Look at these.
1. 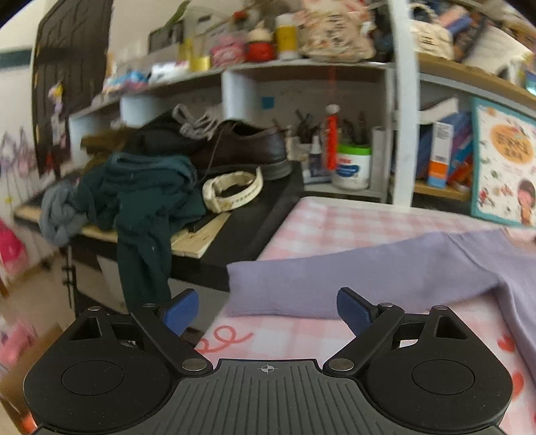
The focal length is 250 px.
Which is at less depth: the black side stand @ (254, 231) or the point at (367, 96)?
the black side stand @ (254, 231)
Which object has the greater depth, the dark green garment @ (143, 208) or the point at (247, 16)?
the point at (247, 16)
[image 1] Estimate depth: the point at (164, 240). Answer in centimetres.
about 28.4 centimeters
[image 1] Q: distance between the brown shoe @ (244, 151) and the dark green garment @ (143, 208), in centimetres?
about 20.9 centimeters
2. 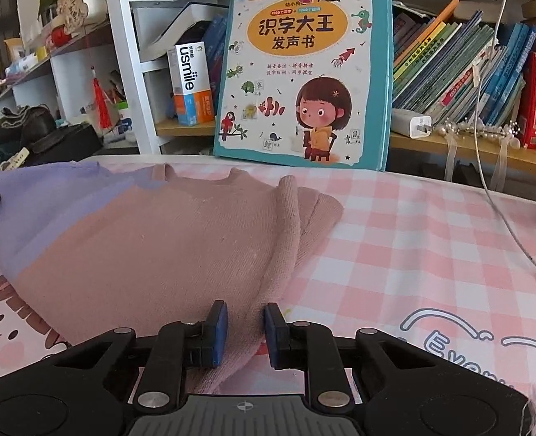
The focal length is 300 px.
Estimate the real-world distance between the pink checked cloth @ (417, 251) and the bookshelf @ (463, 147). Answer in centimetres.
about 19.2 centimeters
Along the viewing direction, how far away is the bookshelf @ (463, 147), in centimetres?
about 31.4 centimeters
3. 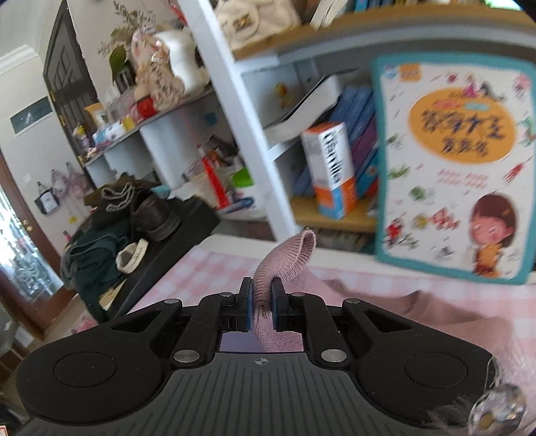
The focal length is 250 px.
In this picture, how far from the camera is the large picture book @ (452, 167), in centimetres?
about 22.9 centimeters
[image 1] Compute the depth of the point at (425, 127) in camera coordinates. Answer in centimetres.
about 45.0 centimeters
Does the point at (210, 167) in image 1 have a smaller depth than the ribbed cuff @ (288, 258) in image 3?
no
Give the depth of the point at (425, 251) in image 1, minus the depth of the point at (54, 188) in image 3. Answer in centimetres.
-146.5 centimeters
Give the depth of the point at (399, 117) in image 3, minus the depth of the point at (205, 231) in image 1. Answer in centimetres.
-7.4 centimeters
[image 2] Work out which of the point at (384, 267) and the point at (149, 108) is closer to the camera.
the point at (384, 267)
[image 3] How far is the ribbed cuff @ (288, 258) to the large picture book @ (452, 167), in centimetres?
about 24.5 centimeters
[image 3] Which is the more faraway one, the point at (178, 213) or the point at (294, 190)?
the point at (178, 213)
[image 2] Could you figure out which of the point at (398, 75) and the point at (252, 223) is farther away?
the point at (398, 75)
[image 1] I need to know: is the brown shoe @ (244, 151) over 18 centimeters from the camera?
yes
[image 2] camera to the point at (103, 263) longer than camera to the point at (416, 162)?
no
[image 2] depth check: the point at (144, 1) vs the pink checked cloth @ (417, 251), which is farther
the point at (144, 1)
